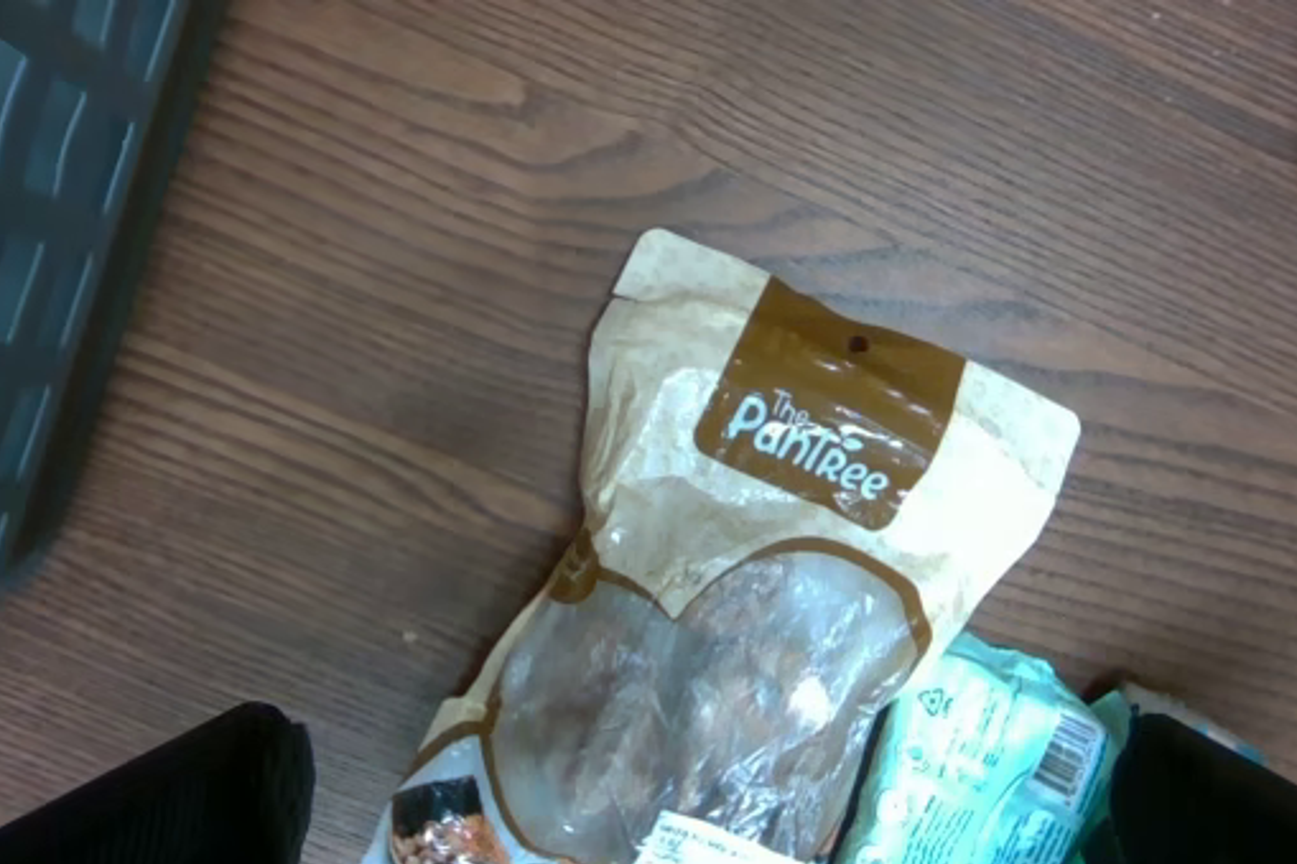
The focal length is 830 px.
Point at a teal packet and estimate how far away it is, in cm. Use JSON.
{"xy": [984, 781], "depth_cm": 27.0}
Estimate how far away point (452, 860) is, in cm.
25.1
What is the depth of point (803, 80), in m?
0.274
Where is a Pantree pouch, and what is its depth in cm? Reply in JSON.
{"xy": [819, 467], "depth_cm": 25.1}
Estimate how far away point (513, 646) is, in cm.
25.4
